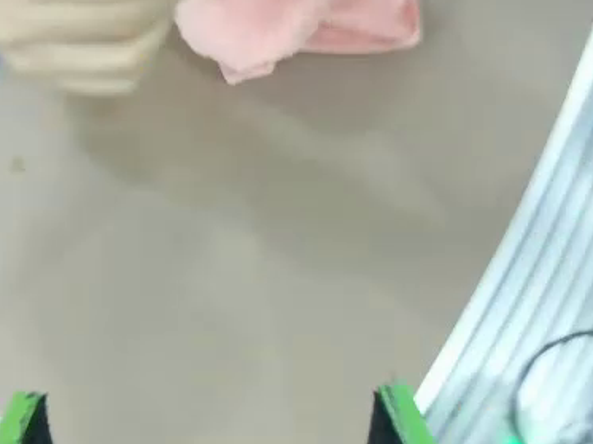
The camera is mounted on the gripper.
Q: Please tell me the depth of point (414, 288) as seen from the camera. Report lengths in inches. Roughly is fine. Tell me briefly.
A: The depth is 22 inches.
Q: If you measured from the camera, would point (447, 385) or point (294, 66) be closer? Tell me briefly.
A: Point (294, 66), I think.
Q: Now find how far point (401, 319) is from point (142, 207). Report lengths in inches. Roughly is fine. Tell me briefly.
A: Around 11 inches.
